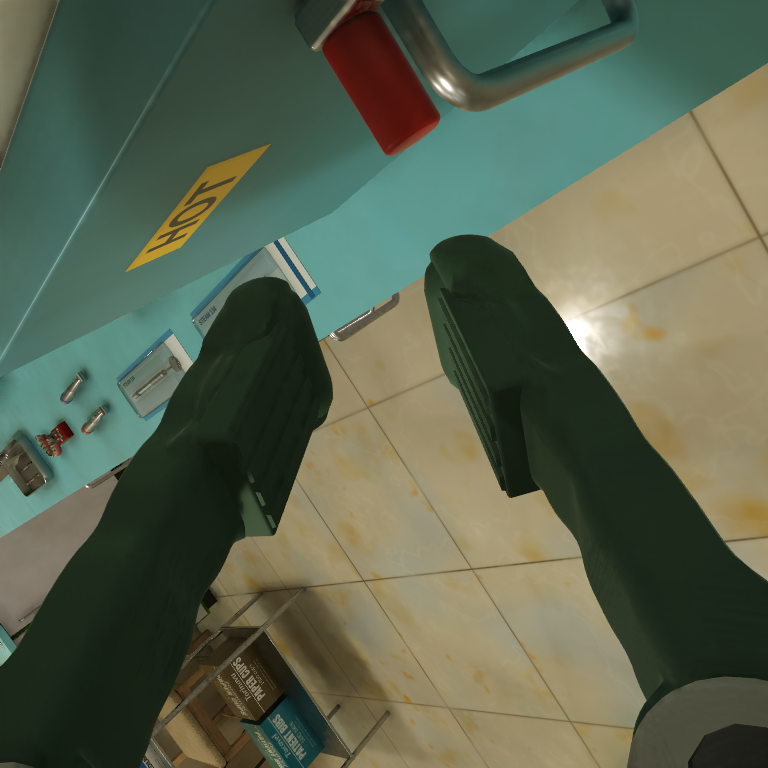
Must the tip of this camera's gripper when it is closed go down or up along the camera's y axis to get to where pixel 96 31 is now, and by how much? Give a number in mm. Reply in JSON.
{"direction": "up", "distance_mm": 72}

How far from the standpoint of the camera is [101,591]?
0.085 meters

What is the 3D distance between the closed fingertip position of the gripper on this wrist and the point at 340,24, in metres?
0.075

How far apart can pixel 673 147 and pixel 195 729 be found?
3.289 meters

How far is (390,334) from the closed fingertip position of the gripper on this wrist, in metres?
1.822

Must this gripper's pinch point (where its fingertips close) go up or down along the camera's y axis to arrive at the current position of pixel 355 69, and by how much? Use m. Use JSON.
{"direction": "up", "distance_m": 0.060}

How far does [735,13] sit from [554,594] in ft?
6.181

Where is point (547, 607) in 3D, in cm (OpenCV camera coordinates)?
(47.4, 64.7, 209.7)

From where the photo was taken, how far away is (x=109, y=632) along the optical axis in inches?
3.22

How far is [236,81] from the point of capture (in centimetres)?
18.9

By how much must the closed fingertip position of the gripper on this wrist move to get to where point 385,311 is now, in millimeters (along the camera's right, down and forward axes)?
(3, -80, 764)

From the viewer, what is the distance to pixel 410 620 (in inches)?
103.28

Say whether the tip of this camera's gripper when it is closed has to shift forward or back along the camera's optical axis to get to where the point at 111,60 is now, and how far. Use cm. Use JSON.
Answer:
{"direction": "forward", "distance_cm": 3.7}

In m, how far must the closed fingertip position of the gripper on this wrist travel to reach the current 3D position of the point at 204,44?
0.078

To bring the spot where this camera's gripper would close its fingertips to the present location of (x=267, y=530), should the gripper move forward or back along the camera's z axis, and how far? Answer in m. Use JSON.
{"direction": "back", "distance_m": 0.023}

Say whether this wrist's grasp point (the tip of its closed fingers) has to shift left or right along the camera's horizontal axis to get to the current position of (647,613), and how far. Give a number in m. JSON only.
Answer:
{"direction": "right", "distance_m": 0.026}

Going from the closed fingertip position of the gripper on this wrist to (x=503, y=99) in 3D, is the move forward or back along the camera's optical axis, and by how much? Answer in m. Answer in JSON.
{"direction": "forward", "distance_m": 0.073}

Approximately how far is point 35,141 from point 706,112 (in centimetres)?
124.1

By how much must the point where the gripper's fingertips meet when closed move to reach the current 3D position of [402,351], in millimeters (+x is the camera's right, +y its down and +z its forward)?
(51, -77, 1821)

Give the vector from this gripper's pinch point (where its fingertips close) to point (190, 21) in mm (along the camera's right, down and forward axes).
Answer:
(-39, -64, 14)
